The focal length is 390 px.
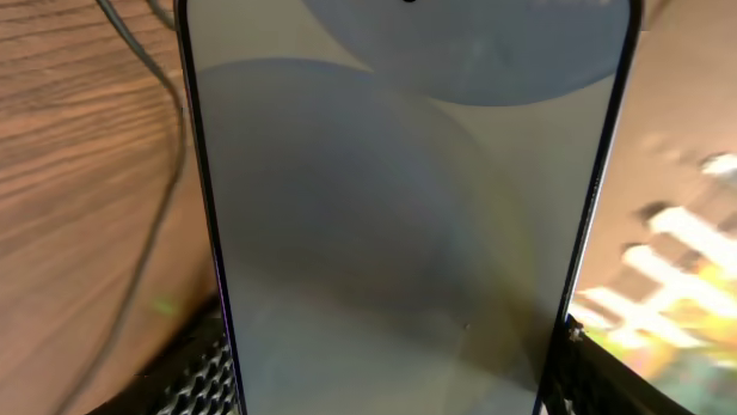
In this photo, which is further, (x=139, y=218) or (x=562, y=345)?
(x=139, y=218)

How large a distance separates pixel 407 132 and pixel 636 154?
90.1cm

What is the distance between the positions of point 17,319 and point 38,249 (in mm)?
52

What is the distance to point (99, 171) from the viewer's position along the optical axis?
254 mm

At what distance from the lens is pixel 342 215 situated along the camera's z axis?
0.257 ft

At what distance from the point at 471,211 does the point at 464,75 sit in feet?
0.084

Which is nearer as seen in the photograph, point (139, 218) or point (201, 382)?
point (201, 382)

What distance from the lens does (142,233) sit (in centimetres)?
33.5

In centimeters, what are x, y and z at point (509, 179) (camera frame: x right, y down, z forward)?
(2.7, -0.5, 7.4)

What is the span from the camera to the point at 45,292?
259 mm

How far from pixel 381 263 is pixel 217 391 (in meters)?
0.047

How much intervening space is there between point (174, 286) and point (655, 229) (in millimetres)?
972

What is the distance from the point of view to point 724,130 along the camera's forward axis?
73.1 cm

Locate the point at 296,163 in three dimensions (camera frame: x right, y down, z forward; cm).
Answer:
(-1.4, -0.9, 7.5)

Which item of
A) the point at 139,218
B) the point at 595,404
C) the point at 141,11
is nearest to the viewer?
the point at 595,404

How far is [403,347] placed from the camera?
88 millimetres

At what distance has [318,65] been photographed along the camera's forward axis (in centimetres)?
6.9

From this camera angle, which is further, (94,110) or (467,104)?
(94,110)

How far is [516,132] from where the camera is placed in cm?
7.0

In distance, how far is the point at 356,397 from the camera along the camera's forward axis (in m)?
0.094

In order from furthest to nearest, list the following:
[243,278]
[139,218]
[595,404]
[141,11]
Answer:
[139,218], [141,11], [243,278], [595,404]

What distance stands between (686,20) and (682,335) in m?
0.848

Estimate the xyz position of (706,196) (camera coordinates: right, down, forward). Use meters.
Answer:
(0.719, -0.023, 0.803)
